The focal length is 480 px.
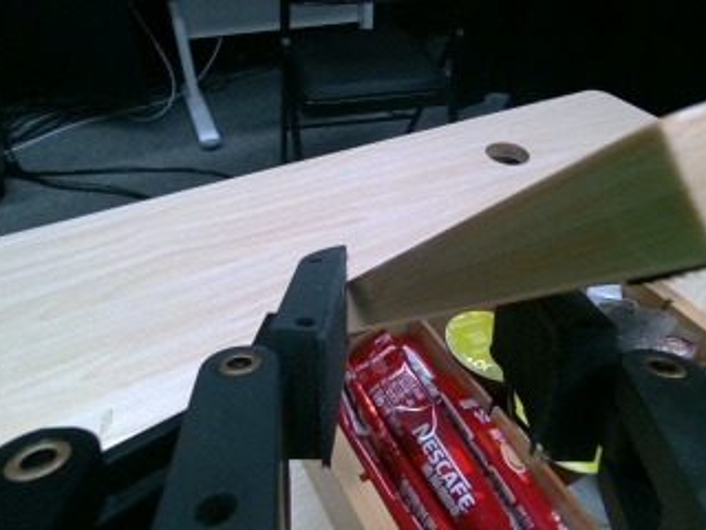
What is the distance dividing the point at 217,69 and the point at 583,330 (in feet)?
7.923

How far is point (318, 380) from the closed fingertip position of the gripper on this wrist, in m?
0.043

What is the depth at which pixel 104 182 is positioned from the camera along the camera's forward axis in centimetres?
157.2

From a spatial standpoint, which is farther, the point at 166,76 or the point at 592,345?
the point at 166,76

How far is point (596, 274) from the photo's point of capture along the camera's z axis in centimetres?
4.8

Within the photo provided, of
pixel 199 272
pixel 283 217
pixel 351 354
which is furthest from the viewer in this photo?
pixel 283 217

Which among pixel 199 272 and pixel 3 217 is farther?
pixel 3 217

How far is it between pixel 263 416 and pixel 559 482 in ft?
0.598

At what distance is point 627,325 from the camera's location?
10.52 inches

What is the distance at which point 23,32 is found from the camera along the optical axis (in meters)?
1.678

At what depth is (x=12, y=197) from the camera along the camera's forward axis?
1.500 m

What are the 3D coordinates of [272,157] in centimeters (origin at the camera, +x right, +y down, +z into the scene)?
(-28.0, -37.6, 170.5)

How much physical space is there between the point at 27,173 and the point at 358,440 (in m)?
1.744

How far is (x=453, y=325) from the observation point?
10.05 inches

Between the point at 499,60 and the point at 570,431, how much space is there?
1.800m

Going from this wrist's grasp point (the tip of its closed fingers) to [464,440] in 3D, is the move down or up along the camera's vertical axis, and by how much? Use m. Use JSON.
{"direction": "down", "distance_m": 0.069}

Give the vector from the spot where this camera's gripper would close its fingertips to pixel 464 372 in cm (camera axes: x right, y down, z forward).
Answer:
(3.8, 4.5, 11.9)

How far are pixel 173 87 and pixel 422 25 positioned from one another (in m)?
1.113

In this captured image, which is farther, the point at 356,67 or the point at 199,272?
the point at 356,67

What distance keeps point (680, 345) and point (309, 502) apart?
227 mm

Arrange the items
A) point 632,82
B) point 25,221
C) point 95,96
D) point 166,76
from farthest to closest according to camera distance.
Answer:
point 166,76, point 95,96, point 25,221, point 632,82

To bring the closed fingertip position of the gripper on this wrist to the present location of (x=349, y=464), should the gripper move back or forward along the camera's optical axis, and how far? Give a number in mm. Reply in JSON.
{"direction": "forward", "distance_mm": 90}

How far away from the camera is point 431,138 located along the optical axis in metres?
0.555

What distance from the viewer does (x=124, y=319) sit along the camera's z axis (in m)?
0.355

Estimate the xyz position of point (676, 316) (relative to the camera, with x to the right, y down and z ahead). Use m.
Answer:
(0.190, 0.030, 0.268)

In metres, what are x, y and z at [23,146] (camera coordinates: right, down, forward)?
(-1.137, -0.409, 1.722)

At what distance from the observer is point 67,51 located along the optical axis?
5.571ft
